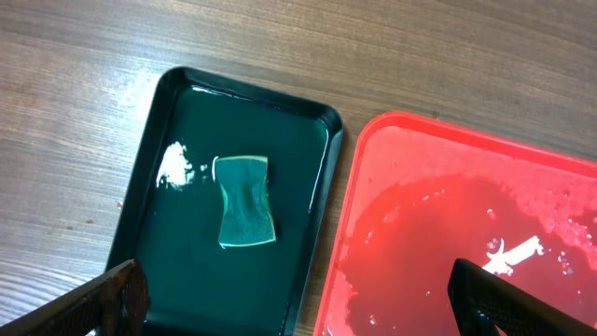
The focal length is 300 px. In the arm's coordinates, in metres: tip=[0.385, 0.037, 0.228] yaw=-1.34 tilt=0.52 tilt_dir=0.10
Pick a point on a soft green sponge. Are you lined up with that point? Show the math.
Soft green sponge: pixel (241, 171)
Spot straight below the gripper: (280, 213)
Offset right in the image ≈ -0.040 m
Offset up in the image ≈ 0.043 m
Image right, in the arm's axes = (cos(yaw), sin(yaw)) = (cos(-1.34), sin(-1.34)) = (0.229, -0.973)
Image up, in the arm's axes = (-sin(yaw), cos(yaw)) = (0.973, 0.229)
Move = offset right * image right + offset up * image up = -0.040 * (0.229, -0.973) + 0.043 * (0.973, 0.229) = (0.033, 0.049) m
Target = tip + move = (0.385, 0.037) + (0.033, 0.049) = (0.418, 0.086) m
Length of the move = sqrt(0.033^2 + 0.049^2) = 0.059 m
Lined up (within 0.02 m)? 0.059 >= 0.02, so no
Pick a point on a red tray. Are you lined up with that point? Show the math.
Red tray: pixel (461, 194)
Spot straight below the gripper: (280, 213)
Offset right in the image ≈ 0.209 m
Offset up in the image ≈ 0.022 m
Image right, in the arm's axes = (cos(yaw), sin(yaw)) = (cos(-1.34), sin(-1.34)) = (0.229, -0.973)
Image up, in the arm's axes = (-sin(yaw), cos(yaw)) = (0.973, 0.229)
Move = offset right * image right + offset up * image up = 0.209 * (0.229, -0.973) + 0.022 * (0.973, 0.229) = (0.069, -0.198) m
Target = tip + move = (0.385, 0.037) + (0.069, -0.198) = (0.454, -0.161) m
Length of the move = sqrt(0.069^2 + (-0.198)^2) = 0.210 m
Lined up (within 0.02 m)? 0.210 >= 0.02, so no
